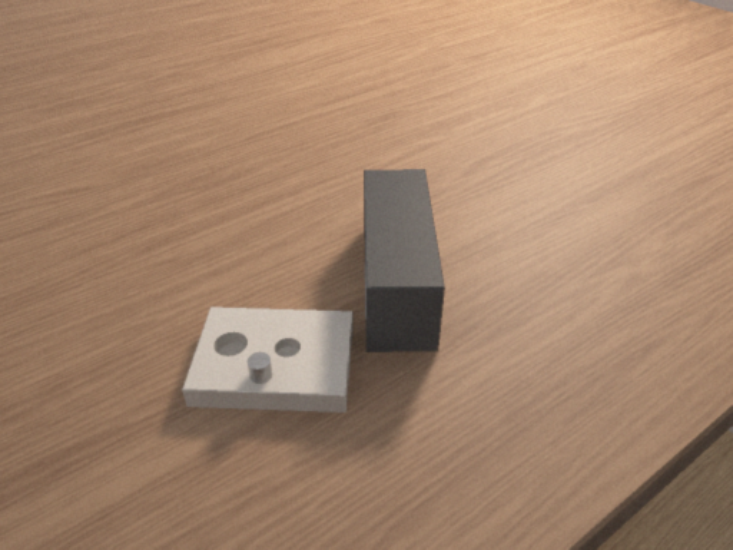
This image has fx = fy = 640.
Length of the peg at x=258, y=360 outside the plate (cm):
1.1 centimeters
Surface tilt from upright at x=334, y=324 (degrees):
90 degrees
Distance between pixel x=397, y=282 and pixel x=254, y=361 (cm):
8.3 centimeters
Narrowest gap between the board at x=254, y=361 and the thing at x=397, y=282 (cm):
0.7 centimeters
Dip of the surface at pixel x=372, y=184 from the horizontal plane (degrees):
1 degree
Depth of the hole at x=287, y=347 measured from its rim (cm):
0.7 centimeters
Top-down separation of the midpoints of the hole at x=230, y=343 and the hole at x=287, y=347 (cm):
3.1 centimeters
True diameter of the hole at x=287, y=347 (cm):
1.4 centimeters
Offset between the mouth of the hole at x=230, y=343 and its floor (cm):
0.9 centimeters
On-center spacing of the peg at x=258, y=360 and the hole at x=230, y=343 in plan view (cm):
2.9 centimeters
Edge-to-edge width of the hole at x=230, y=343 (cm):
1.8 centimeters
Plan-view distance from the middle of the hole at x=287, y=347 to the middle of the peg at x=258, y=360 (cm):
2.3 centimeters
